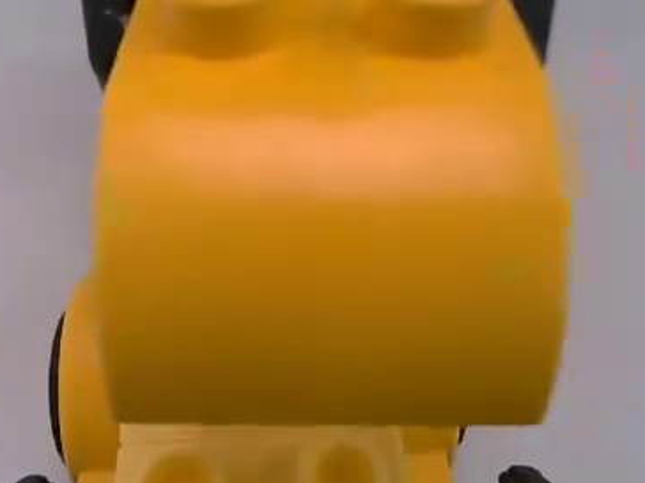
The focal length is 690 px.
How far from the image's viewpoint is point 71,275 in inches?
5.71

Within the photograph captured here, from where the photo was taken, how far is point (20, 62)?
0.201 meters

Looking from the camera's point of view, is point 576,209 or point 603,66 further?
point 603,66

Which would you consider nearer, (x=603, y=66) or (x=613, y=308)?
(x=613, y=308)

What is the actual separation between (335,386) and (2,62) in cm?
18.9

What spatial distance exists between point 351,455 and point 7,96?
6.46 inches

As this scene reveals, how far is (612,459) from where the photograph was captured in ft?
0.396

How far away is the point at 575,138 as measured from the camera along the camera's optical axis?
7.12 inches

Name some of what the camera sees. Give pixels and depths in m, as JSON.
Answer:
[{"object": "curved yellow brick", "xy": [321, 237], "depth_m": 0.048}]

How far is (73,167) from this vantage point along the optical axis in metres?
0.169

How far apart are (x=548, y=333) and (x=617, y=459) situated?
3.31 inches

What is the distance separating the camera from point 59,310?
0.454ft

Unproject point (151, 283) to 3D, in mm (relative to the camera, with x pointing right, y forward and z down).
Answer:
(-12, 48, 3)

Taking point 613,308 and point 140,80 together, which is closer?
point 140,80

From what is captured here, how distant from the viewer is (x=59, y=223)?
0.156 m

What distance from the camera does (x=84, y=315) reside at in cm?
9.6

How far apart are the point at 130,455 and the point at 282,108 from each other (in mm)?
40

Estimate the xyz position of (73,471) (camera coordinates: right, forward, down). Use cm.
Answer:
(-3.4, 9.0, 3.1)
